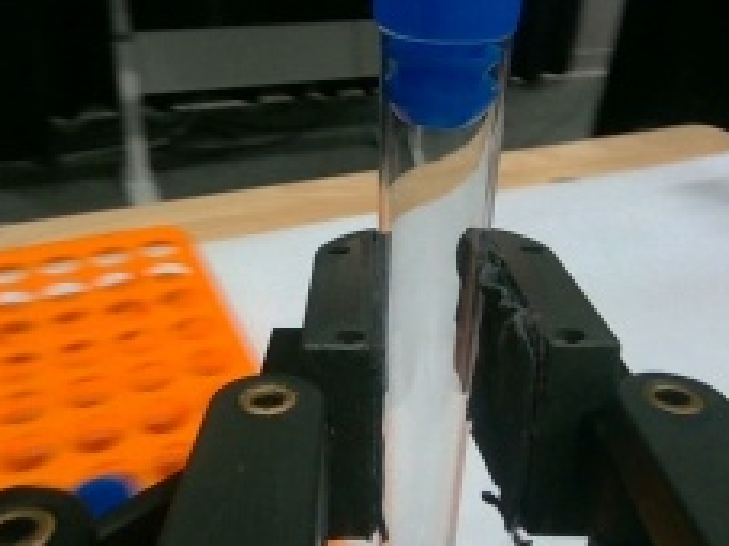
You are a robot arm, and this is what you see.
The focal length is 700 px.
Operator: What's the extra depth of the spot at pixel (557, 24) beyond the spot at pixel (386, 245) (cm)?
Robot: 250.4 centimetres
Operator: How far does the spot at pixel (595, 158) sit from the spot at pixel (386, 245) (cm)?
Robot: 60.3 centimetres
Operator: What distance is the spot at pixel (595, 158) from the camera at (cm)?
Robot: 63.3 centimetres
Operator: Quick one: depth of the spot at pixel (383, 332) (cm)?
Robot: 8.2 centimetres
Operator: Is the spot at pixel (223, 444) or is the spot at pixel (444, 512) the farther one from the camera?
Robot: the spot at pixel (444, 512)
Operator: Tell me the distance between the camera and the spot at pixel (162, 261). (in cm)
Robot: 33.0 centimetres
